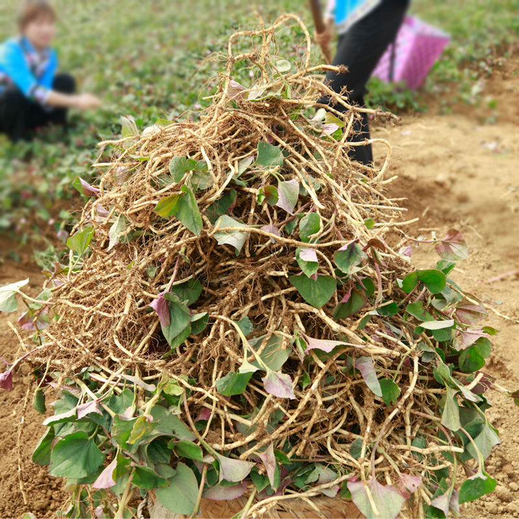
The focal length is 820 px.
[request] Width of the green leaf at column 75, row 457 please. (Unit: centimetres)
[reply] 5.5 cm.
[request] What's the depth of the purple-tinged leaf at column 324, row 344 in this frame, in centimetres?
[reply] 84.2 cm.
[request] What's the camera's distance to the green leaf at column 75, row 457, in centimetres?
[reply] 85.1 cm.
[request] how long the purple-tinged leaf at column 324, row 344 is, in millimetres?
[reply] 59 mm.
